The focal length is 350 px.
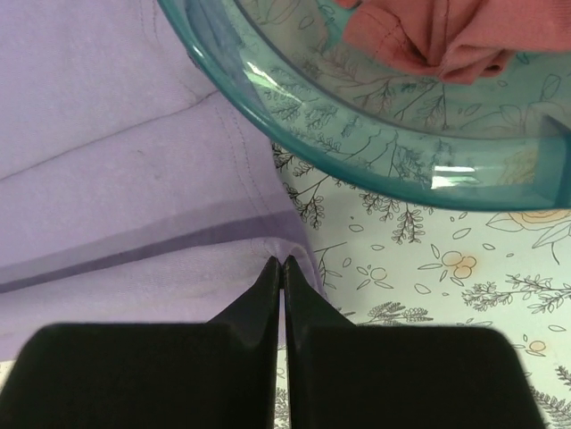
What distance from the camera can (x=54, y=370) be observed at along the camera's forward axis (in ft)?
0.103

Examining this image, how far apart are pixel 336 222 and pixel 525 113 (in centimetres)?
9.2

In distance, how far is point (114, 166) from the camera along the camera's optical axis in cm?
18.6

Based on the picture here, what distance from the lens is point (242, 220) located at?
185 mm

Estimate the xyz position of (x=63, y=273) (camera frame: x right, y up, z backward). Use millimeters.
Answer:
(-143, -35, -224)

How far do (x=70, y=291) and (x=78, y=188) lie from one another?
0.197 ft

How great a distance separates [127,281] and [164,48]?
11.8 centimetres

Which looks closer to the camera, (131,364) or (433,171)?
(131,364)

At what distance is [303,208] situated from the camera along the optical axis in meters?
0.177

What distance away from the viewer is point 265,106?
7.6cm

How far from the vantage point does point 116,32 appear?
0.156 meters

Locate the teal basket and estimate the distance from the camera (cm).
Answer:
[443, 177], 7.7 cm

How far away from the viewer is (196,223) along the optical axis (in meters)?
0.191

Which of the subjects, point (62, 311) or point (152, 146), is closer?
point (152, 146)

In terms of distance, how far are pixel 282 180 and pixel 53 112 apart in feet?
0.403

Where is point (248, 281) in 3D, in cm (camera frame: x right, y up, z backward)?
(-1.8, -3.1, -17.4)

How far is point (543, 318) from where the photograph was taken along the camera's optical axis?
179 millimetres

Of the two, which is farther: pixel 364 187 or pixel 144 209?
pixel 144 209
